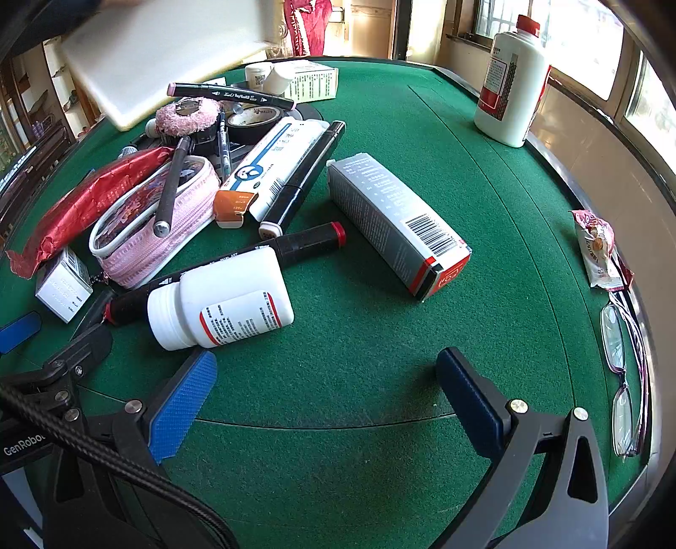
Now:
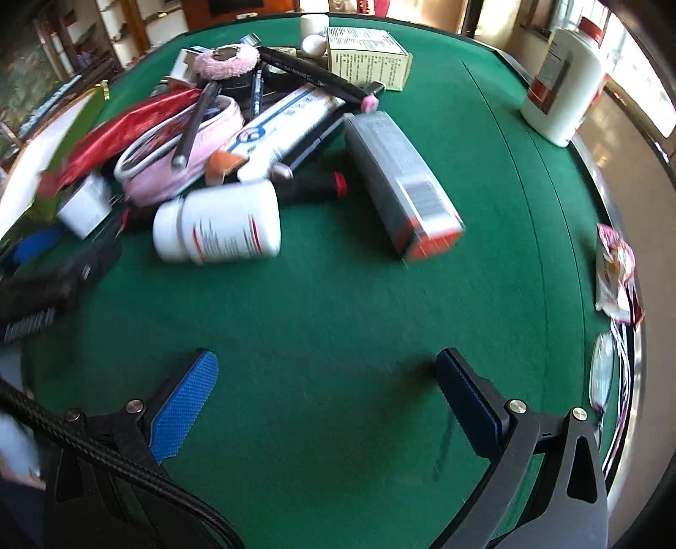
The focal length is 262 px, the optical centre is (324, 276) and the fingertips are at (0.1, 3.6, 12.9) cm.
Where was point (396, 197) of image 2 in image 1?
[405, 238]
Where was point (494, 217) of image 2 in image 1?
[485, 232]
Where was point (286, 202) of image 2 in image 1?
[288, 262]
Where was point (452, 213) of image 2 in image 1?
[458, 241]
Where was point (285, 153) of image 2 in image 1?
[268, 209]
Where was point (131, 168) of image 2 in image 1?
[106, 243]
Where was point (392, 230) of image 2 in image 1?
[403, 271]
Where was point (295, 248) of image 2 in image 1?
[307, 307]
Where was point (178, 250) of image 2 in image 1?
[183, 338]
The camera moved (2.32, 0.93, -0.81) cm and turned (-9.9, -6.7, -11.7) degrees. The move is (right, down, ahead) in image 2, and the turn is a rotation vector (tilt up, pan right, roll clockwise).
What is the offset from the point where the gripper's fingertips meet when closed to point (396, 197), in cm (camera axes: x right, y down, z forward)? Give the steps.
Match in image 1: (405, 238)
Lens distortion: small
Corrected for the turn = (405, 238) rotated by (9.9, 6.7, 11.7) degrees = (455, 210)
Shift in x = 455 - 396 = 59 px
Pixels from centre = 455 - 324 = 131 px
Depth = (focal length * move right - pixels from centre * move ahead) / shift = (262 * 2.32 - 131 * (-0.81)) / 59 = (607.84 - (-106.11)) / 59 = 713.95 / 59 = 12.1 cm
Right of the camera ~ 3.5 cm
Down from the camera ~ -3.9 cm
Offset = (right, down, depth) - fingertips = (3.5, -3.9, 12.1) - (0.1, 3.6, 12.9) = (3.4, -7.5, -0.8) cm
Between the fingers? no
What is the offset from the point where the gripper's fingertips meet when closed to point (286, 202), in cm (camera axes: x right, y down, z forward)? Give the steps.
Match in image 1: (288, 262)
Lens distortion: small
Corrected for the turn = (288, 262) rotated by (9.9, 6.7, 11.7) degrees = (327, 212)
Shift in x = 327 - 286 = 41 px
Pixels from centre = 327 - 324 = 3 px
Depth = (focal length * move right - pixels from centre * move ahead) / shift = (262 * 2.32 - 3 * (-0.81)) / 41 = (607.84 - (-2.43)) / 41 = 610.27 / 41 = 14.9 cm
Right of the camera ~ -2.2 cm
Down from the camera ~ -4.4 cm
Offset = (right, down, depth) - fingertips = (-2.2, -4.4, 14.9) - (0.1, 3.6, 12.9) = (-2.3, -8.0, 2.0) cm
Between the fingers? no
